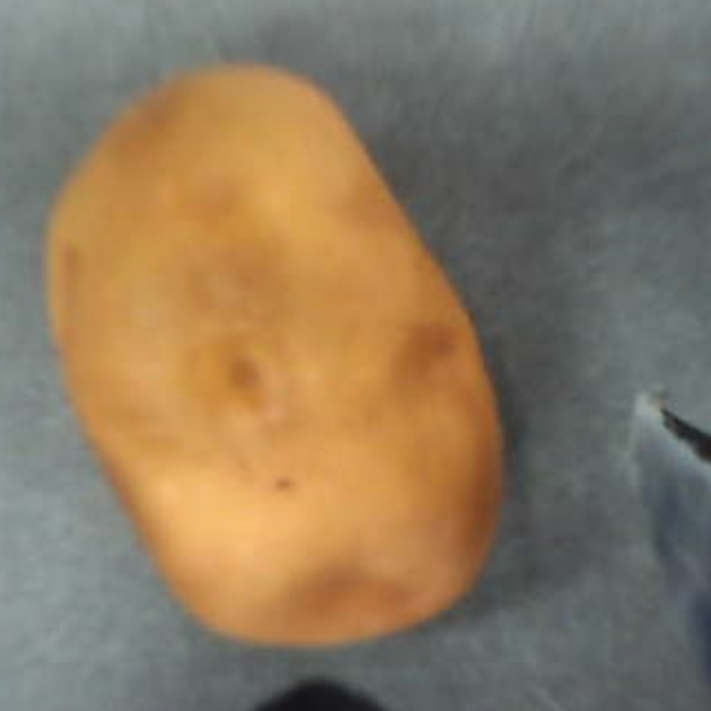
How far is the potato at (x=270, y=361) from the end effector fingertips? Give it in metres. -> 0.010m
